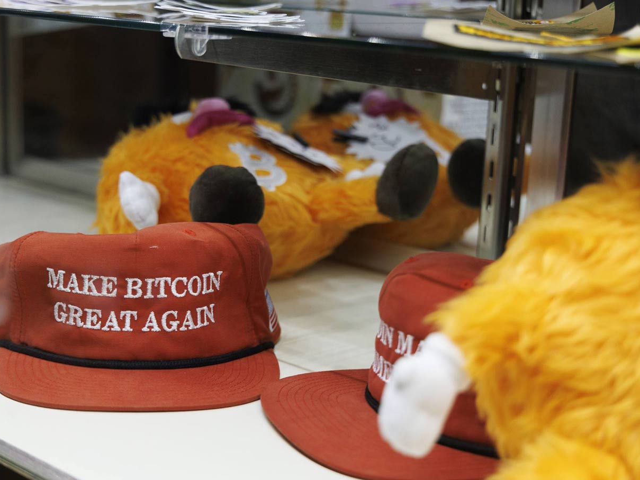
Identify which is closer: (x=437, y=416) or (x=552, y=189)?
(x=437, y=416)

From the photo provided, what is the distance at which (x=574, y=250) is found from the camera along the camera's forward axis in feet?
1.55

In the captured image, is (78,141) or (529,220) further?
(78,141)

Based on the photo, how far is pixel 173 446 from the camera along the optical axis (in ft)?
1.93

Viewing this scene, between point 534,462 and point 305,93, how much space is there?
94cm

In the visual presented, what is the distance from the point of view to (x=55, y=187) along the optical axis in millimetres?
1513

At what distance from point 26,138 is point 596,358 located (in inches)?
56.2

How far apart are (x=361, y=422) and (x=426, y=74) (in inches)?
12.4

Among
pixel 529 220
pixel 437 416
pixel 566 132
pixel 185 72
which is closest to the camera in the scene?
pixel 437 416

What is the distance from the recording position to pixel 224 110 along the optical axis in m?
1.03

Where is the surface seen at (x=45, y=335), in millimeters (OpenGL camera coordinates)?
(-250, -88, -708)

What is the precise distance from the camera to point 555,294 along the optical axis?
1.50 ft

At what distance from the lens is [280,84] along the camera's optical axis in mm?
1380

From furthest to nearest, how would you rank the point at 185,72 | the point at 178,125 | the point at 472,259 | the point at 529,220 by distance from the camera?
the point at 185,72, the point at 178,125, the point at 472,259, the point at 529,220

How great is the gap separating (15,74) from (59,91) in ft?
0.30

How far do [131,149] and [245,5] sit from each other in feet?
1.45

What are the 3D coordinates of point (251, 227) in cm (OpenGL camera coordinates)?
(-7, 1, -77)

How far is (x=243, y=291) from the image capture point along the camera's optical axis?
74cm

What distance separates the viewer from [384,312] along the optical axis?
620 millimetres

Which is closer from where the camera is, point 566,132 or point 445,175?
point 566,132

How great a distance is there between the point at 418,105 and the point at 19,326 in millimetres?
675

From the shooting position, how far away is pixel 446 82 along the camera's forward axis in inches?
29.4

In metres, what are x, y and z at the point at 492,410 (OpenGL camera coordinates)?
(0.11, -0.10, -0.48)
